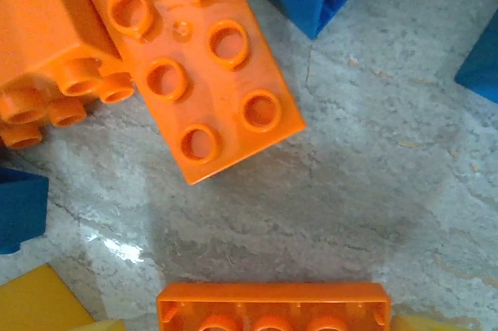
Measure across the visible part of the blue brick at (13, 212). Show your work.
Real size ≈ 2.6 cm
Opposite edges: (13, 169), (13, 252)
Size in pixels = 252 - 169 = 83 px
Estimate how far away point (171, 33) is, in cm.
7.4
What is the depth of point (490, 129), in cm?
8.9
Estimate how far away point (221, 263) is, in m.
0.105
